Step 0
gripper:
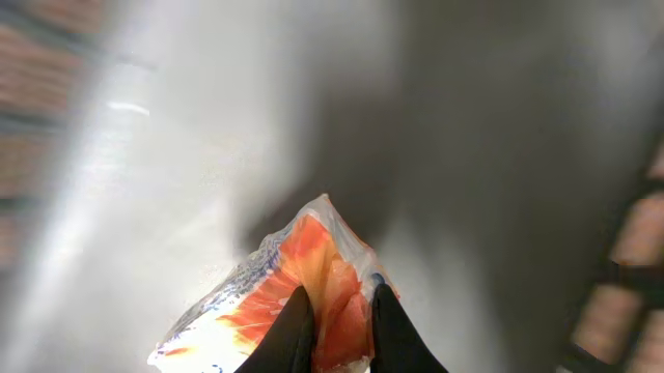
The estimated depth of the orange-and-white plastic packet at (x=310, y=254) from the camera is 97 millimetres.
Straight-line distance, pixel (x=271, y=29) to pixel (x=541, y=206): 131 millimetres.
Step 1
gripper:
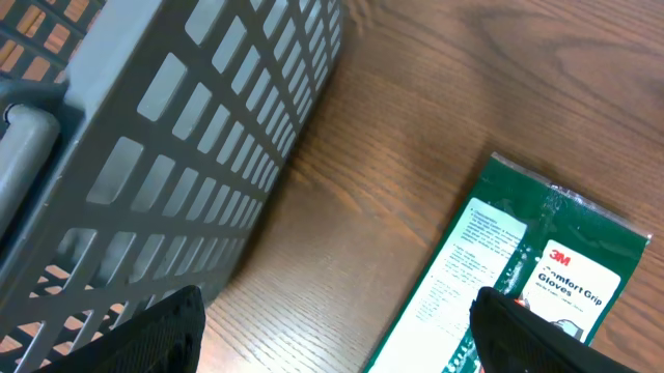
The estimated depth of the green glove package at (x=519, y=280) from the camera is 277 millimetres.
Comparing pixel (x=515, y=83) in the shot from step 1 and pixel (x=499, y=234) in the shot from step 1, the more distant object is pixel (x=515, y=83) in the shot from step 1.
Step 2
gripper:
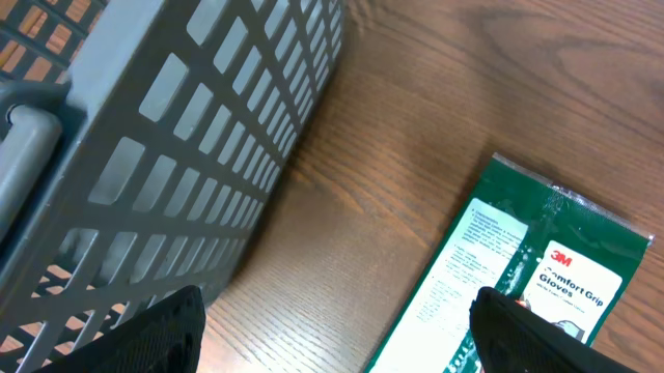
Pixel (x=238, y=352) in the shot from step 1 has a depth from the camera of 332 millimetres.
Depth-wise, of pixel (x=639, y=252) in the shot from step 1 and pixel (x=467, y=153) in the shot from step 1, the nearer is pixel (x=639, y=252) in the shot from step 1.
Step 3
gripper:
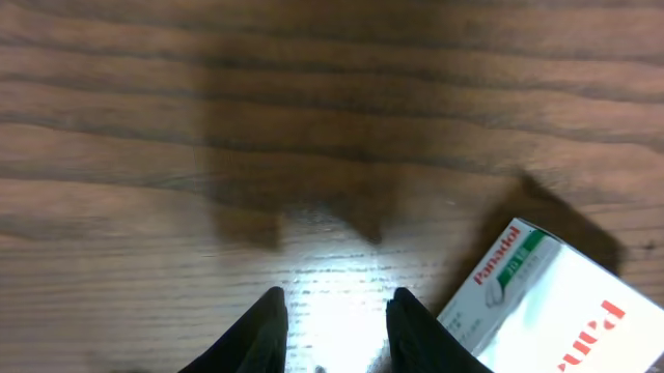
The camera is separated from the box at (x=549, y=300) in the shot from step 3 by 93 millimetres.
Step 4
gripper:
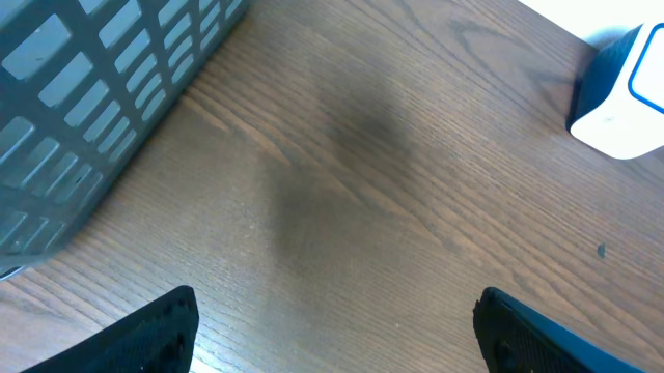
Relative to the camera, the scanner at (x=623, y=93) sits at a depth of 343 millimetres.
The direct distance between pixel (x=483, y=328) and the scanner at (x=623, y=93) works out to 385 millimetres.
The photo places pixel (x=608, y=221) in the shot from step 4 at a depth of 377 millimetres.
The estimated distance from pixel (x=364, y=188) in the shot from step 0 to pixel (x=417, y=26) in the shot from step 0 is 69 millimetres.
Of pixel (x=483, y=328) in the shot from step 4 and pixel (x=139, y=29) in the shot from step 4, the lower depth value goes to pixel (x=483, y=328) in the shot from step 4.
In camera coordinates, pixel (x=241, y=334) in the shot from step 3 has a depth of 67 millimetres.
